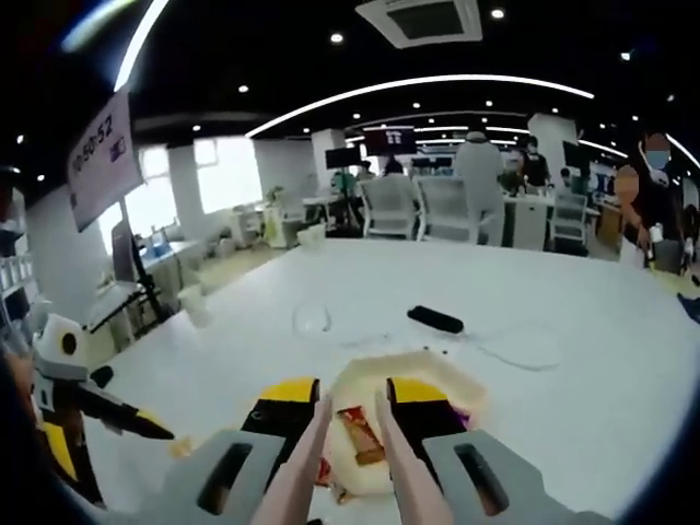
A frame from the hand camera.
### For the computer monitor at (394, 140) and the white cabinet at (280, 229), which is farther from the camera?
The white cabinet.

